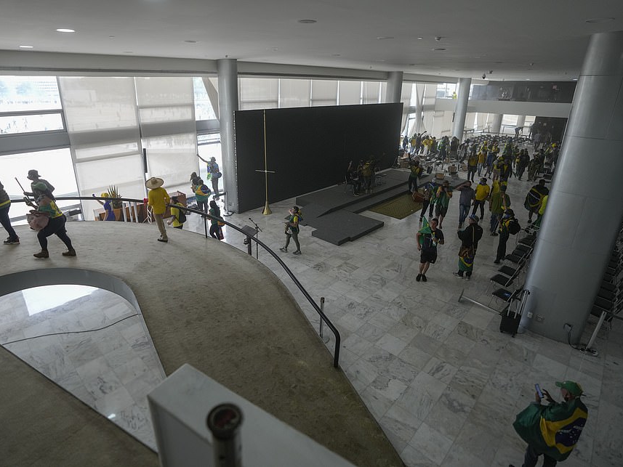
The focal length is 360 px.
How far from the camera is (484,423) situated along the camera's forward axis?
4.80 m

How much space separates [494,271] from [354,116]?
941 centimetres

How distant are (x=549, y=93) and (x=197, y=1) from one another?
27.6 metres

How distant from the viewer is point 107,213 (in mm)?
10334

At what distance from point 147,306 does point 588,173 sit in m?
6.78

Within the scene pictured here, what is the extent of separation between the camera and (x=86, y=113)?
10.4 m

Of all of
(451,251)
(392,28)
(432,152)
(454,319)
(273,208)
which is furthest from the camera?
(432,152)

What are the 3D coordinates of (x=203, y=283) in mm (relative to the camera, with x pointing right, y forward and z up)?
(-1638, 5551, -764)

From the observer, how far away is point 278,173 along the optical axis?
523 inches

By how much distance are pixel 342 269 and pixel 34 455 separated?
677 centimetres

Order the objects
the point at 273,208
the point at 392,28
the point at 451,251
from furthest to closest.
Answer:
the point at 273,208, the point at 451,251, the point at 392,28

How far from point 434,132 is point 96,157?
25571mm

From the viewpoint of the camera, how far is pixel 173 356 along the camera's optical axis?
4.11 metres

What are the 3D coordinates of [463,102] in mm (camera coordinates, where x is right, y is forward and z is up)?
(9907, 23686, 8576)

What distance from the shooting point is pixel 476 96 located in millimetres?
28655

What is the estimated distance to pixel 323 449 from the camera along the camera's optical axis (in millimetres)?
1320

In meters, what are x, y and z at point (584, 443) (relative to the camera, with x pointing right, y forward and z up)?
(3.45, 4.58, -2.65)

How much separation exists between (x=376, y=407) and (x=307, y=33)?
19.1ft

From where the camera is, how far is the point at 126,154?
1152cm

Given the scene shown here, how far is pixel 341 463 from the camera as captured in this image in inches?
50.6

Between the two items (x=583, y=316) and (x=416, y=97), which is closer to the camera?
(x=583, y=316)

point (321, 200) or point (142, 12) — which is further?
point (321, 200)
